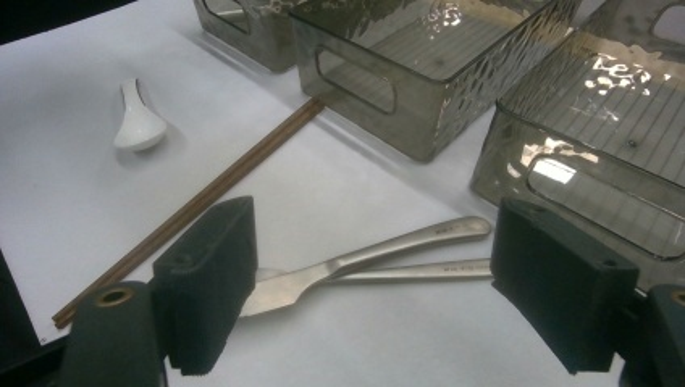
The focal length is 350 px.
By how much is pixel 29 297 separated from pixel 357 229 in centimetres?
21.5

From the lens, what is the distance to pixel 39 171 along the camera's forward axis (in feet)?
0.95

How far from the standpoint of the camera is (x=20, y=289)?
226mm

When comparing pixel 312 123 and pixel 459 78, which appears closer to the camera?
pixel 459 78

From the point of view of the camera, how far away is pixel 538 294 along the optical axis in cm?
8.1

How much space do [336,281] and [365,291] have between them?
1.9 centimetres

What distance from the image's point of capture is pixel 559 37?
355 millimetres

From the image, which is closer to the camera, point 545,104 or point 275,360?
point 275,360

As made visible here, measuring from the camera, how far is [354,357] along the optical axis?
0.632 feet

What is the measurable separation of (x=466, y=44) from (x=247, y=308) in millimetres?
351

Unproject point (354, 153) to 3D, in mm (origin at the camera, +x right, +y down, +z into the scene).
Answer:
(11, -33, 288)

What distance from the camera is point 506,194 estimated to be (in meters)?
0.23

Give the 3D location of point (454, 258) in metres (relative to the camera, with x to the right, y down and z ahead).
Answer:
(0.072, 0.042, 0.225)

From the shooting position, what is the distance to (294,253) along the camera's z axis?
0.23m

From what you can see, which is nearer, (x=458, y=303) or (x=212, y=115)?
(x=458, y=303)

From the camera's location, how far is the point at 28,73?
14.95 inches

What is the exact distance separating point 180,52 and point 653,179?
43.1 centimetres

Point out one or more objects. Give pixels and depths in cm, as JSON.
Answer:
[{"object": "steel knife", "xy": [364, 260], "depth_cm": 21.8}]
